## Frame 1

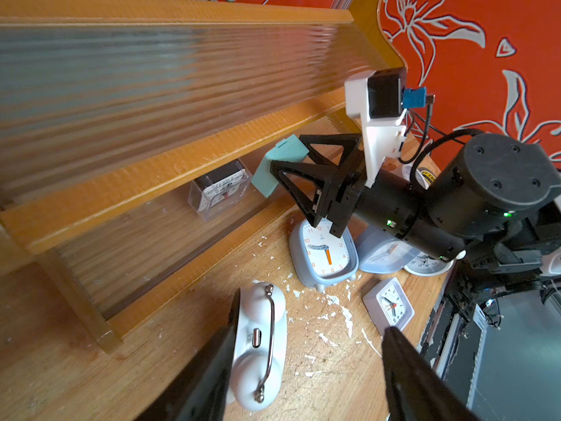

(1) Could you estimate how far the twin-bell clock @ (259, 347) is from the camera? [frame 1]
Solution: Approx. 7.7 in
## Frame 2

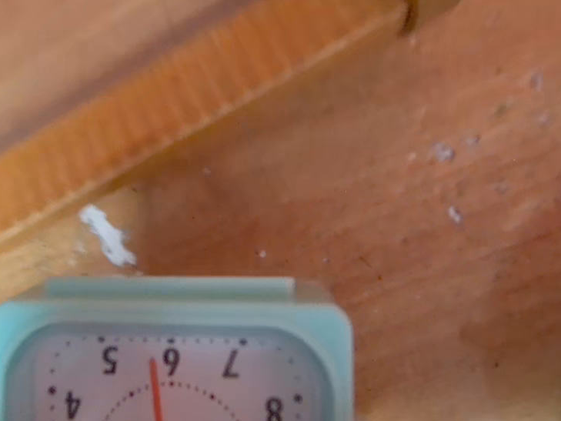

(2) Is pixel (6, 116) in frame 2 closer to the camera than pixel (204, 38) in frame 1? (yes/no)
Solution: Yes
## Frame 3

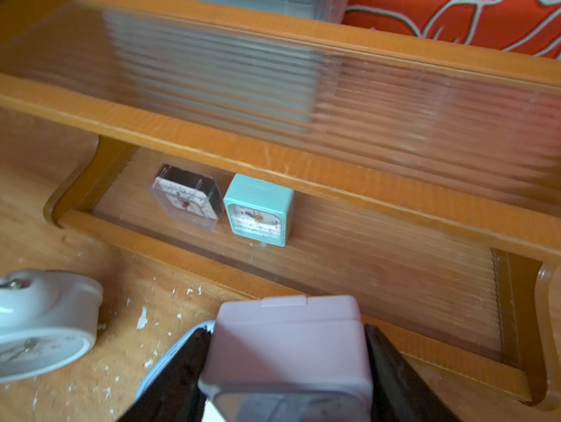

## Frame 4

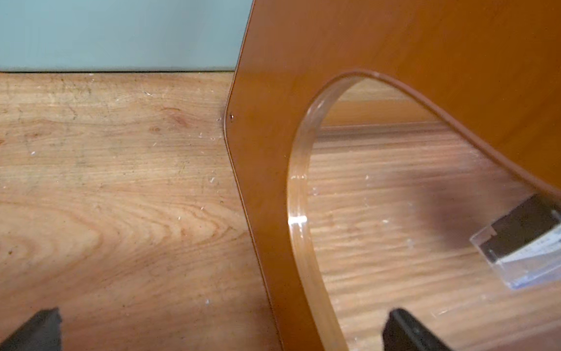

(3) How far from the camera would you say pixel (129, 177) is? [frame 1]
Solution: Approx. 5.4 in
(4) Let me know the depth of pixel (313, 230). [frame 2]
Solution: Approx. 5.6 in
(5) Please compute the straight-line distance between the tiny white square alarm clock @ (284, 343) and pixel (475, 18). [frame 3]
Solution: Approx. 20.0 in
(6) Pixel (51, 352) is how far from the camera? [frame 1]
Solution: Approx. 8.5 in
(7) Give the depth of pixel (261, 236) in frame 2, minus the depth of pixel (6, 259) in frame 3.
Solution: -5.4 in
